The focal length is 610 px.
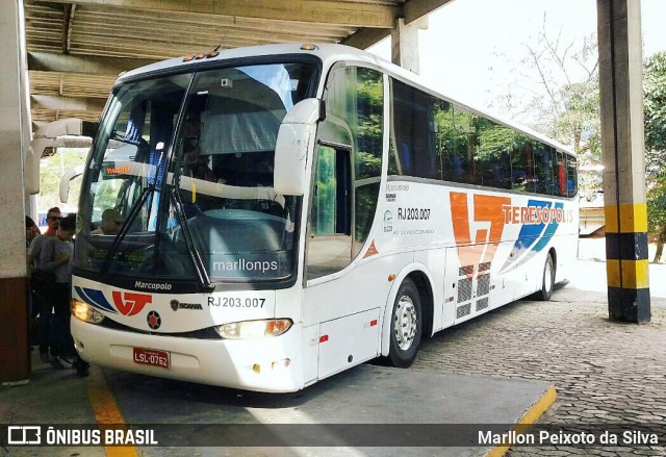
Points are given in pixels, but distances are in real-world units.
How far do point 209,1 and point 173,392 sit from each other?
29.2ft

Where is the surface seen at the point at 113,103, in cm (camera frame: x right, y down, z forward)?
(-208, -119, 577)

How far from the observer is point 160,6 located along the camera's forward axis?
11.9 metres

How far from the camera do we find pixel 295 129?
4379 mm

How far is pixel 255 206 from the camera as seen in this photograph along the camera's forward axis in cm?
481

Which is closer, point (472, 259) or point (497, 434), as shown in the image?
point (497, 434)

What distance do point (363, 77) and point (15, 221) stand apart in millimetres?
3645

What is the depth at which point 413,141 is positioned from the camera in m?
6.87

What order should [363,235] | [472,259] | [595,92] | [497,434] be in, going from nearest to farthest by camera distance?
[497,434], [363,235], [472,259], [595,92]

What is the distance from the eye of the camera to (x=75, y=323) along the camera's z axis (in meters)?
5.46

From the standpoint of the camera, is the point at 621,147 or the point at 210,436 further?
the point at 621,147

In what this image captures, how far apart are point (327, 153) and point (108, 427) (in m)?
2.82

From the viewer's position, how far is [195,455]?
4.13 meters

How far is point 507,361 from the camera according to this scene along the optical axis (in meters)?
7.16

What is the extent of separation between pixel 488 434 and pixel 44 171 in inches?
2419

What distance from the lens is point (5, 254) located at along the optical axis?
19.2 ft

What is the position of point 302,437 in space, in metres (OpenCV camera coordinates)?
(-0.22, 1.53, 4.43)

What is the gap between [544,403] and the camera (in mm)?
5316

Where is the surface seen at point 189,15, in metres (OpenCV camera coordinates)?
(-3.21, -4.79, 13.62)

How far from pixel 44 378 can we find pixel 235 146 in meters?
3.35

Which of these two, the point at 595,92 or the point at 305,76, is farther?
the point at 595,92

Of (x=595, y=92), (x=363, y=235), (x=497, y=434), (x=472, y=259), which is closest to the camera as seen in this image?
(x=497, y=434)

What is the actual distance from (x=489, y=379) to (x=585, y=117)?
24.5 meters
